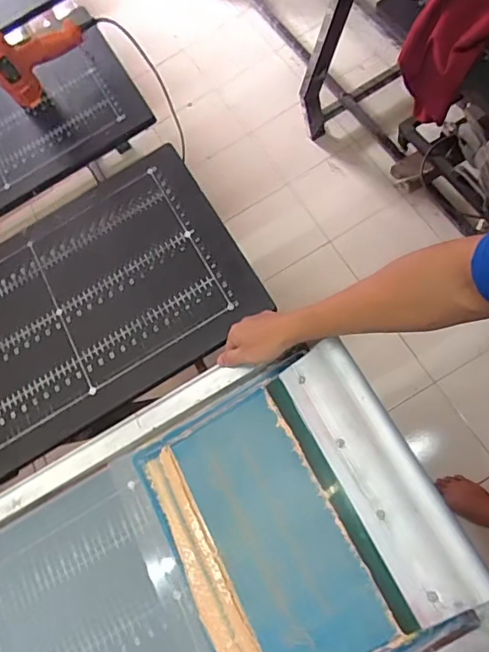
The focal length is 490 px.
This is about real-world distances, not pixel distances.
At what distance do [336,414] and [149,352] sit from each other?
0.317m

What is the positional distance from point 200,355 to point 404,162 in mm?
1229

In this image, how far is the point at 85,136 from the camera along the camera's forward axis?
1.015 m

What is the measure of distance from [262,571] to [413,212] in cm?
145.2

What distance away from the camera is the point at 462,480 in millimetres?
1341

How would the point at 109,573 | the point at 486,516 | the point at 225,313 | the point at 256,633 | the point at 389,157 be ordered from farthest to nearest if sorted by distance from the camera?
the point at 389,157, the point at 486,516, the point at 225,313, the point at 109,573, the point at 256,633

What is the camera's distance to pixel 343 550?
606mm

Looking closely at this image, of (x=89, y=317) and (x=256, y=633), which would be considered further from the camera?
(x=89, y=317)

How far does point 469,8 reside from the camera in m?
0.824

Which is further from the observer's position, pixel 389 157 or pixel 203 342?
pixel 389 157

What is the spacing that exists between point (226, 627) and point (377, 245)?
1.432m

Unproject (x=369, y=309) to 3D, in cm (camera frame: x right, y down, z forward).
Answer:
(14.4, -1.8, 55.5)

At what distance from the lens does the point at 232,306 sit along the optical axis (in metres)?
0.779

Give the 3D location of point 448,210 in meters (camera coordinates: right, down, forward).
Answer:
(0.678, -0.381, 1.606)

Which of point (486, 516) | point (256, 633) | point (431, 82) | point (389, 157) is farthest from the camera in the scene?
point (389, 157)

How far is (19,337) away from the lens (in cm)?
86.0

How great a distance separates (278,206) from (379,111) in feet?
1.788

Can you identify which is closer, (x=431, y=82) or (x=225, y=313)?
(x=225, y=313)

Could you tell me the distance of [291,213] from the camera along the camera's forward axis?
74.04 inches

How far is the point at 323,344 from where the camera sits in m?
0.655

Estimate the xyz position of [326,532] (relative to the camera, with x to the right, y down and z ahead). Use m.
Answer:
(0.107, 0.268, 0.619)

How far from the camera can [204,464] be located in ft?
2.255

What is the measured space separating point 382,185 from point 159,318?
132.0cm
